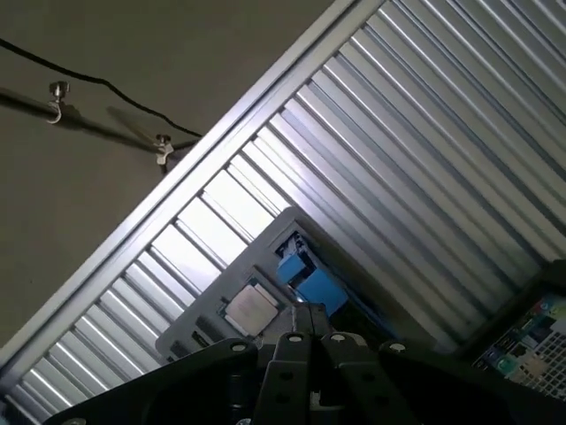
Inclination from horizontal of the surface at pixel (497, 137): 0°
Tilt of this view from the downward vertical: 2°
